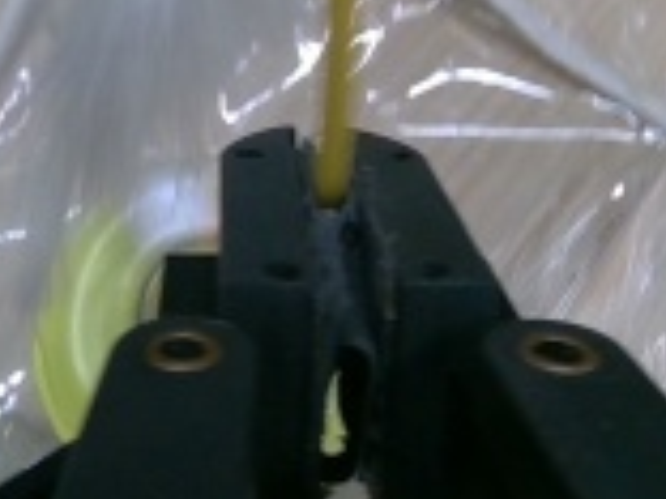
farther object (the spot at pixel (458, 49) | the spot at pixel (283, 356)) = spot at pixel (458, 49)
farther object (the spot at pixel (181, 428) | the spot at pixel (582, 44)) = spot at pixel (582, 44)
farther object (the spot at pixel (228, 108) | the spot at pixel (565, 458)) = spot at pixel (228, 108)
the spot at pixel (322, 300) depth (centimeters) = 9
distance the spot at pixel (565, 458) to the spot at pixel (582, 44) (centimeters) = 29
